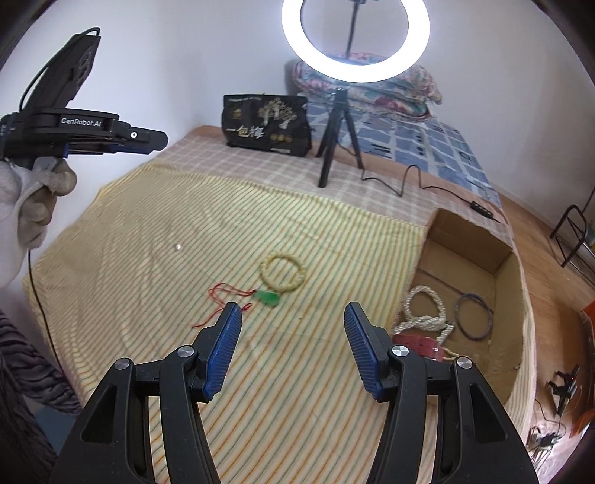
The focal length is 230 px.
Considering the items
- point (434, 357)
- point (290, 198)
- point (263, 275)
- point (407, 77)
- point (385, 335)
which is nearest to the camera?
point (385, 335)

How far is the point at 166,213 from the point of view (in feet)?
1.21

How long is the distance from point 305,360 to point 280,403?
2.09 inches

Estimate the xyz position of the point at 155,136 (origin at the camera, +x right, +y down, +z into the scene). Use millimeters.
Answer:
(-126, -102, 165)

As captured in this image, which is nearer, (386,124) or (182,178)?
(182,178)

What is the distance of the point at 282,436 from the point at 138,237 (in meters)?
0.36

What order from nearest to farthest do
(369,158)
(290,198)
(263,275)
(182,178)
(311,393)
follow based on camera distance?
(311,393)
(263,275)
(290,198)
(182,178)
(369,158)

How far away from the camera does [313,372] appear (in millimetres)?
208

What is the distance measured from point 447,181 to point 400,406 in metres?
0.62

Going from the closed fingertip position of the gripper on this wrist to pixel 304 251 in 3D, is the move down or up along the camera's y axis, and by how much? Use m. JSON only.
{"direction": "up", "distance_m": 0.031}

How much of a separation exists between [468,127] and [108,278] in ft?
6.13

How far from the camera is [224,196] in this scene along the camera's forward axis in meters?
0.40

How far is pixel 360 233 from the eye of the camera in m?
0.34

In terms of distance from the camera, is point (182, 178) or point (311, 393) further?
point (182, 178)

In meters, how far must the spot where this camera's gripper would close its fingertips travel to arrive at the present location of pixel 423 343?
0.13

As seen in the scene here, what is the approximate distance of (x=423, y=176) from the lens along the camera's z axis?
1.598ft

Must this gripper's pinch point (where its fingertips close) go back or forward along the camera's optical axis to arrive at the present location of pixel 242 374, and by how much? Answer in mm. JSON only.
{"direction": "forward", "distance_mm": 76}

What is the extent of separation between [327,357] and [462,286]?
227mm

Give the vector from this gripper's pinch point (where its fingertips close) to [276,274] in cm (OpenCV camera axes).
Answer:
(-2.2, -0.2, 16.1)

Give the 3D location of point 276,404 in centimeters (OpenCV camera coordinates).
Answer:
(-1.6, 15.3, 18.6)

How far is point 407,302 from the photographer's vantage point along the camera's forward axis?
0.25 m

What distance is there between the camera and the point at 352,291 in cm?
27.2

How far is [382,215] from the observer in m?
0.38

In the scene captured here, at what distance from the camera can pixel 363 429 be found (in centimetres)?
16.4

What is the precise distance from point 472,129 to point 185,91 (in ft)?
5.42

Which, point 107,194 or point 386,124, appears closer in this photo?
point 107,194

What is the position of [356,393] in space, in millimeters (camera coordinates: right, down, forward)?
(64, 147, 191)
